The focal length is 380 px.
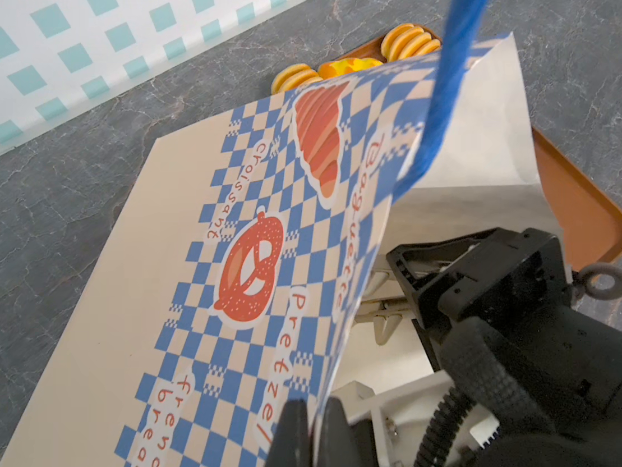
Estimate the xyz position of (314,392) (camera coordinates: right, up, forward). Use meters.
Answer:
(0.001, -0.038, 0.098)

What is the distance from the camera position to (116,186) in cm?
43.8

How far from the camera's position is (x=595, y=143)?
18.46 inches

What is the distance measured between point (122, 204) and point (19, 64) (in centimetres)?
19.6

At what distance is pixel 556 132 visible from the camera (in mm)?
475

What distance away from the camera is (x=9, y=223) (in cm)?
42.0

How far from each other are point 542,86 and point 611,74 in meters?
0.104

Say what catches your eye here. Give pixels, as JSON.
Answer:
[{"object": "blue cord handle", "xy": [459, 30]}]

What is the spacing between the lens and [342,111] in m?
0.140

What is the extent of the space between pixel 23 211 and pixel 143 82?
0.206 m

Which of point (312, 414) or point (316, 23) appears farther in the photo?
point (316, 23)

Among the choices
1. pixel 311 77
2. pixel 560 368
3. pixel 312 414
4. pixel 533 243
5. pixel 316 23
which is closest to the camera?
pixel 312 414

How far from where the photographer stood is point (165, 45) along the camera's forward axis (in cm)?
51.8

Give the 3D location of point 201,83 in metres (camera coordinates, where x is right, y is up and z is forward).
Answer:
(-0.147, 0.190, 0.494)

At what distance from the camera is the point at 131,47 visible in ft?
1.612

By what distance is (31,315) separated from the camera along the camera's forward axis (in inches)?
15.14

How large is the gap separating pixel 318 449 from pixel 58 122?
578 millimetres

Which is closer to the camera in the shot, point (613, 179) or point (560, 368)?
point (560, 368)
